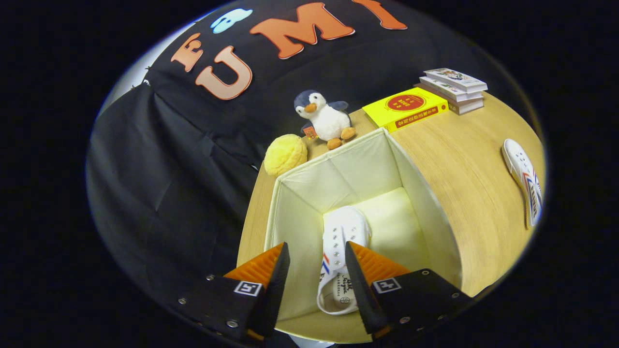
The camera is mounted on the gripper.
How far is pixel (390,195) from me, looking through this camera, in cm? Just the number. 29.0
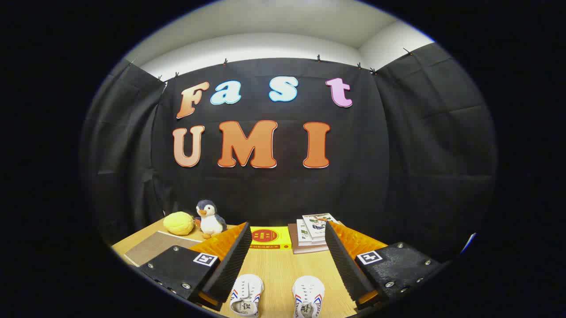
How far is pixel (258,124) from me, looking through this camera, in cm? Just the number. 82.1
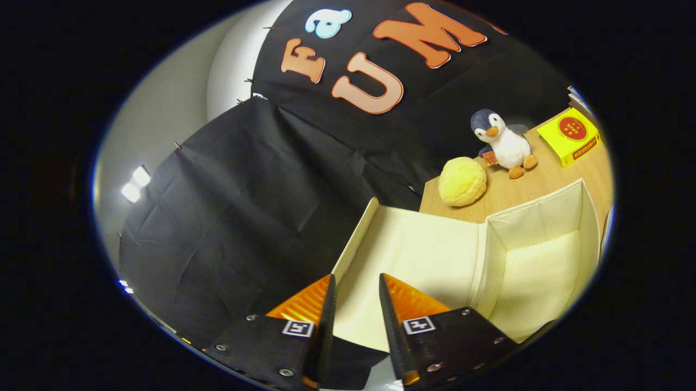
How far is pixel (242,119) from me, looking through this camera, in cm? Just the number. 80.0
